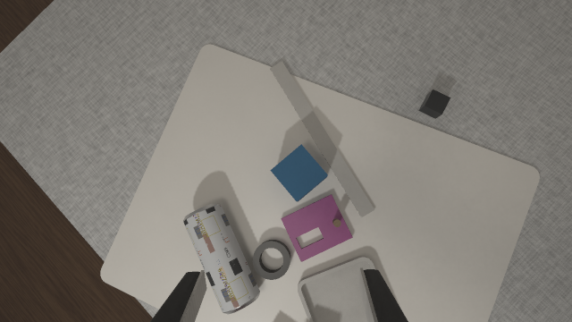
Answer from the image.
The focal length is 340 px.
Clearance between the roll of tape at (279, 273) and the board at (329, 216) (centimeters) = 0.9
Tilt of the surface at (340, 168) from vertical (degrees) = 90
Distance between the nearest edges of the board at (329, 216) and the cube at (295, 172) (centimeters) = 1.1
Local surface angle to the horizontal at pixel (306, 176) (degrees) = 0
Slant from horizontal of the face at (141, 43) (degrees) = 0
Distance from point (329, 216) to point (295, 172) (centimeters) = 8.3
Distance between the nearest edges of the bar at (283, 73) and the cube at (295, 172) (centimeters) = 1.2
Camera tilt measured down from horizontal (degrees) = 82
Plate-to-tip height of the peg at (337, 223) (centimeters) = 2.6
